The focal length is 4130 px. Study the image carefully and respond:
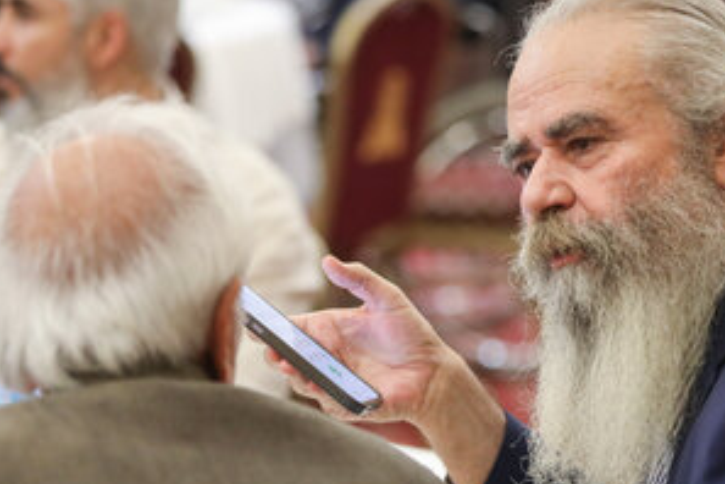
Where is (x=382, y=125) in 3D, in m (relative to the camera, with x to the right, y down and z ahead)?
(0.05, -0.28, 10.05)

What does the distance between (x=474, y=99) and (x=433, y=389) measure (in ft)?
25.4

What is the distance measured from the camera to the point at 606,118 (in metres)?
4.00

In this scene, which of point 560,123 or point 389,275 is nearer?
point 560,123

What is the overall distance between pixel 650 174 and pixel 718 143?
9 cm

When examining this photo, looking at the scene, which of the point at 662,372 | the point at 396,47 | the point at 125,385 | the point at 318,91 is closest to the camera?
the point at 125,385

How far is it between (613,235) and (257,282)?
245 cm

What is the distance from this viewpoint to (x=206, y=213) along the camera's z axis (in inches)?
128

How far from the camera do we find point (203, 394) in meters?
3.17

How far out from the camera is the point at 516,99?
417 centimetres

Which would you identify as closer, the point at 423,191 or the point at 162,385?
the point at 162,385

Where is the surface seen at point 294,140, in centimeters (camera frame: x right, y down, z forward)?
(-19, -29, 1171)

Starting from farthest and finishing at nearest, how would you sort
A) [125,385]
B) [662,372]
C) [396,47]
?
[396,47], [662,372], [125,385]

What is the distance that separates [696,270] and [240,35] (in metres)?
6.85

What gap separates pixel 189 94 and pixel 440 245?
9.16ft

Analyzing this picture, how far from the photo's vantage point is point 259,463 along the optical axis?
3151 mm

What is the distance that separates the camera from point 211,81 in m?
10.4

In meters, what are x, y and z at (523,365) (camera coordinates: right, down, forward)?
(0.44, 0.34, 11.26)

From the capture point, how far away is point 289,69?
36.8 feet

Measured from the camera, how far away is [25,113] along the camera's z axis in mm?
6762

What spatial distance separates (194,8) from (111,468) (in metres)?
8.14

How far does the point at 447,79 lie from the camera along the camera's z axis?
512 inches
